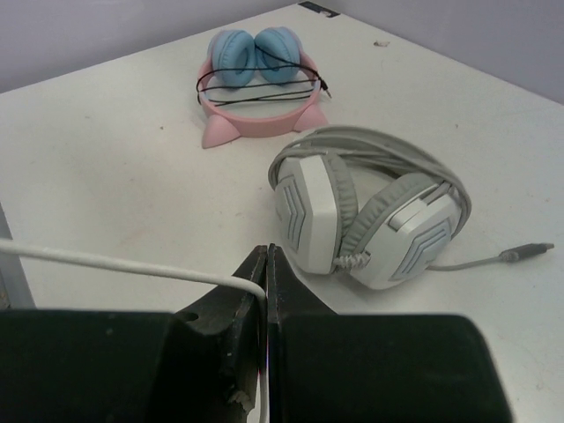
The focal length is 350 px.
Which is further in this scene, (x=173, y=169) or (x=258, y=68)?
(x=258, y=68)

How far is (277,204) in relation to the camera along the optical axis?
0.32 metres

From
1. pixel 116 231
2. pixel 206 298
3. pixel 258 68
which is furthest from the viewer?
pixel 258 68

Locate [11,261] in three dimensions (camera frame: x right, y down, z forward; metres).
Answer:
(-0.274, 0.045, 0.345)

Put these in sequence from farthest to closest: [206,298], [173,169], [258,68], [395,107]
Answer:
[258,68], [395,107], [173,169], [206,298]

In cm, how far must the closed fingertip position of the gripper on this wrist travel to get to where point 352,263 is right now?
10.9

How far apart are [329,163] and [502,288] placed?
7.83 inches

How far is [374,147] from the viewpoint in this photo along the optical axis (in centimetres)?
30.0

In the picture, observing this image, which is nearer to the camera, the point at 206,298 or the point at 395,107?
the point at 206,298

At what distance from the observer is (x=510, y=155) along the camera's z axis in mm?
434

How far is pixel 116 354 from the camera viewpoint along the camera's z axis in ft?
0.10

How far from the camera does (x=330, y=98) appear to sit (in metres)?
0.52

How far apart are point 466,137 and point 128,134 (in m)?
0.46

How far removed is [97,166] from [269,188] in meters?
0.22

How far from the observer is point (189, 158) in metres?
0.44

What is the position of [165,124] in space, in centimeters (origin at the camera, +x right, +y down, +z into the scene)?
(-16.5, -13.0, 48.5)

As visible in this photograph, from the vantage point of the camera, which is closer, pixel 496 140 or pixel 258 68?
pixel 496 140

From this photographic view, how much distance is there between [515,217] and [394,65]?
1.141ft

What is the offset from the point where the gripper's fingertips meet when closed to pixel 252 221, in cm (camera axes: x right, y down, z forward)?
(-2.5, -1.1, 21.9)

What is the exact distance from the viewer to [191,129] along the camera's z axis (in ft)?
1.57

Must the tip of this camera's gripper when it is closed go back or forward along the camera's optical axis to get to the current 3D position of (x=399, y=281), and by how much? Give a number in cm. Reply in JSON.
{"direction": "forward", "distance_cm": 12.0}

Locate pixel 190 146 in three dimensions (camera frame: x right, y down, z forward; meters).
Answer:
(-0.120, -0.092, 0.452)

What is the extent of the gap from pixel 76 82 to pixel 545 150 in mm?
707

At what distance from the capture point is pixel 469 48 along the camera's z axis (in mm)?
575

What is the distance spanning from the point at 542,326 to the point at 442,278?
0.09 metres

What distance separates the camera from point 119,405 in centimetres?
2.9

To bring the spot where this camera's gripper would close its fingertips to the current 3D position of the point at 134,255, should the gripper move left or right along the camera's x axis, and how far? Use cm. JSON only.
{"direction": "left", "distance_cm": 14.1}
